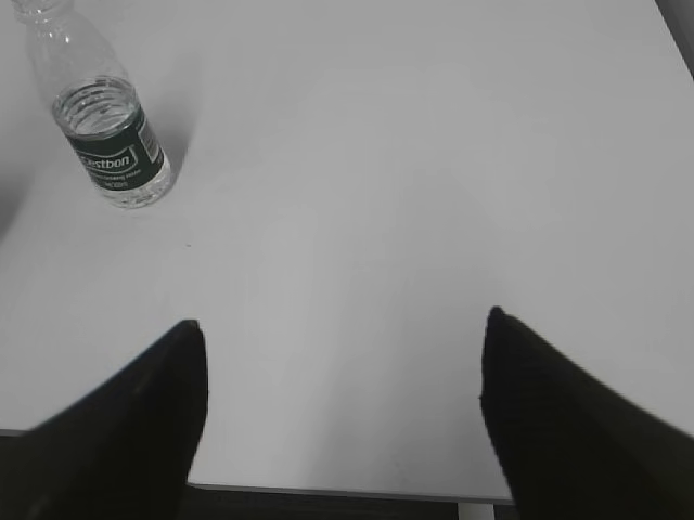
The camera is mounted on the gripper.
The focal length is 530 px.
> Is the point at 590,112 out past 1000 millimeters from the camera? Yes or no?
no
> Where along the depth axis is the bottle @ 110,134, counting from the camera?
~360 millimeters
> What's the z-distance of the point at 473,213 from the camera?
~414 millimeters
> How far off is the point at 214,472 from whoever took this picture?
~313 millimeters
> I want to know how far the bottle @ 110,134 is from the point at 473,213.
~268 millimeters
